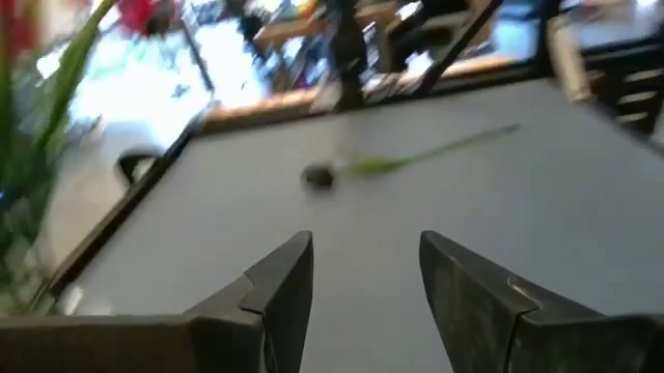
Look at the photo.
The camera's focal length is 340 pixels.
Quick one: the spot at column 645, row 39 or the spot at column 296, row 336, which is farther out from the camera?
The spot at column 645, row 39
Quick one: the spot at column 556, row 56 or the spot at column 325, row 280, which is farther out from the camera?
The spot at column 556, row 56
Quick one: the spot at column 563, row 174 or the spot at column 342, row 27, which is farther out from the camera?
The spot at column 342, row 27
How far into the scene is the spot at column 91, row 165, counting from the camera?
2876 millimetres
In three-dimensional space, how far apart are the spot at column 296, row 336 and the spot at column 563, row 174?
426 millimetres
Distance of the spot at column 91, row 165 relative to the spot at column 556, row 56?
3389 millimetres
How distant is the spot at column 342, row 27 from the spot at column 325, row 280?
441 millimetres
